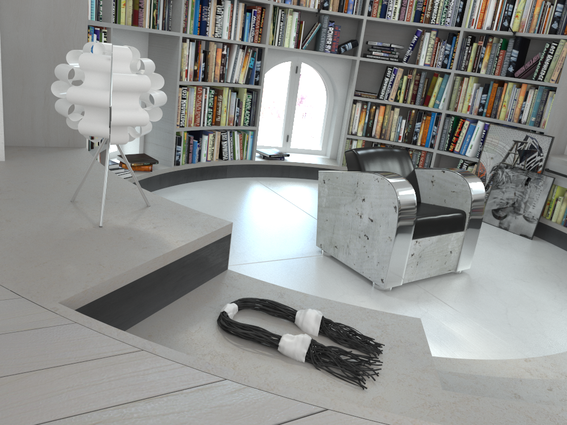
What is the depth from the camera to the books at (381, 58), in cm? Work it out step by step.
Edge pixels: (362, 55), (399, 60)
True size across the view ~ 37.1 cm
Apparent size = sqrt((399 - 362)**2 + (60 - 55)**2) = 37 px
Focal length ~ 490 px
Depth = focal length * true size / apparent size = 490 * 37.1 / 37 = 491.3 cm
